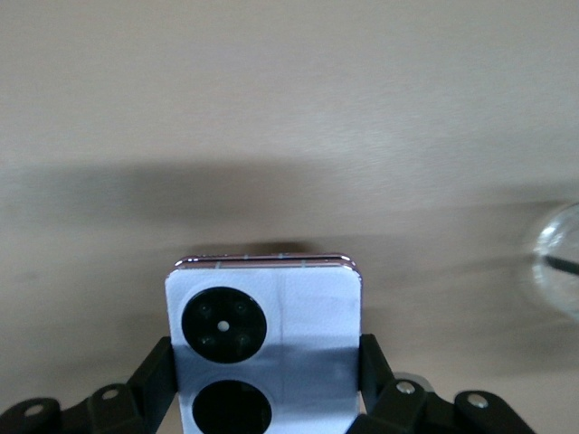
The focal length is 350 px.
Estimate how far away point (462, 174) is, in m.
0.172
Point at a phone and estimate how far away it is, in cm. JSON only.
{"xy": [264, 325], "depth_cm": 13.1}
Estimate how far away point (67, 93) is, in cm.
16.1
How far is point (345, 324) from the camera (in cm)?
13.3
